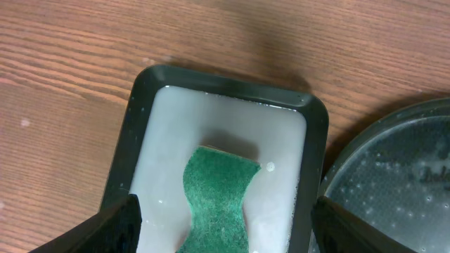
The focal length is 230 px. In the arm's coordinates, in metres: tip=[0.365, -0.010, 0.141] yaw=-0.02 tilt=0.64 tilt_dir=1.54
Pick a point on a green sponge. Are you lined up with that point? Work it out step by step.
Green sponge: at (219, 197)
Going straight down, the gripper lands at: (224, 186)
Offset right in the picture ≈ -0.004 m
Offset up in the picture ≈ -0.009 m
Picture right, in the arm's axes = (cos(yaw), sin(yaw)) = (cos(-0.02), sin(-0.02)) = (1.000, -0.020)
Picture up, in the arm's axes = (-sin(yaw), cos(yaw)) = (0.020, 1.000)
Move = offset right × picture right + offset up × picture up = -0.004 × (1.000, -0.020) + (-0.009) × (0.020, 1.000) = (-0.004, -0.009) m
Goal = tip + move = (0.365, -0.010) + (-0.004, -0.009) = (0.361, -0.019) m
Distance to move = √((-0.004)² + (-0.009)²) = 0.010 m
Lined up (within 0.02 m)? 0.010 < 0.02, so yes
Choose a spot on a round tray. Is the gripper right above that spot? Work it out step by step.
Round tray: at (401, 176)
Going straight down, the gripper lands at: (224, 186)
Offset right in the picture ≈ 0.187 m
Offset up in the picture ≈ 0.010 m
Picture right, in the arm's axes = (cos(yaw), sin(yaw)) = (cos(-0.02), sin(-0.02)) = (1.000, -0.020)
Picture up, in the arm's axes = (-sin(yaw), cos(yaw)) = (0.020, 1.000)
Move = offset right × picture right + offset up × picture up = 0.187 × (1.000, -0.020) + 0.010 × (0.020, 1.000) = (0.187, 0.006) m
Goal = tip + move = (0.365, -0.010) + (0.187, 0.006) = (0.552, -0.004) m
Distance to move = √(0.187² + 0.006²) = 0.187 m
Lined up (within 0.02 m)? 0.187 ≥ 0.02, so no
